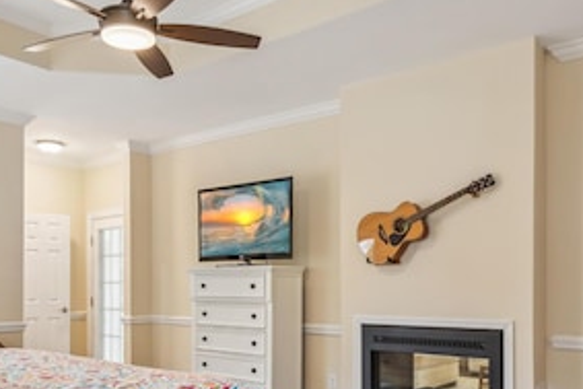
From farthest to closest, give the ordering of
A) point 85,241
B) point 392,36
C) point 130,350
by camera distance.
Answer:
1. point 85,241
2. point 130,350
3. point 392,36

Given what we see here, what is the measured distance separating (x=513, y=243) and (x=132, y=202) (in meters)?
3.60

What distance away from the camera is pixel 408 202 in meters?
3.85

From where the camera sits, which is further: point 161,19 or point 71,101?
point 71,101

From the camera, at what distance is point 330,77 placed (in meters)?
4.16

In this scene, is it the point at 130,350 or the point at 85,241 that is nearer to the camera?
the point at 130,350

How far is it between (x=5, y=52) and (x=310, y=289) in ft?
8.85

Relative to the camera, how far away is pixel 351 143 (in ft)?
13.9

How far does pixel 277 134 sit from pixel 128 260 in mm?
1914

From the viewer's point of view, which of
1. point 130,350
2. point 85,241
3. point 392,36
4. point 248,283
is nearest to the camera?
point 392,36

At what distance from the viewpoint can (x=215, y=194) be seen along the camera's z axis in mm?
4979

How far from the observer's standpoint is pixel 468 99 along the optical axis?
374 centimetres

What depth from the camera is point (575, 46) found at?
3.63 m

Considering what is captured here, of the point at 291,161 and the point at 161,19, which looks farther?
the point at 291,161

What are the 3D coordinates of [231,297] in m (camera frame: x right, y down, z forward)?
(-0.48, 0.84, 4.51)

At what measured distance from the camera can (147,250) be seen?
18.7 ft

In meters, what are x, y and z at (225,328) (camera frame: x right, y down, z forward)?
(-0.53, 1.09, 4.51)

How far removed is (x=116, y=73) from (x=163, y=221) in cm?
197

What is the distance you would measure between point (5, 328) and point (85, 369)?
2.76 metres

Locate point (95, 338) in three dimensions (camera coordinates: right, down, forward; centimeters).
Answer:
(-225, 166, 634)

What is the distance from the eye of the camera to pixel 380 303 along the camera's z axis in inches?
154

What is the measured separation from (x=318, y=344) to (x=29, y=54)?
2.90 m

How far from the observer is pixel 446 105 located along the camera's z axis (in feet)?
12.6
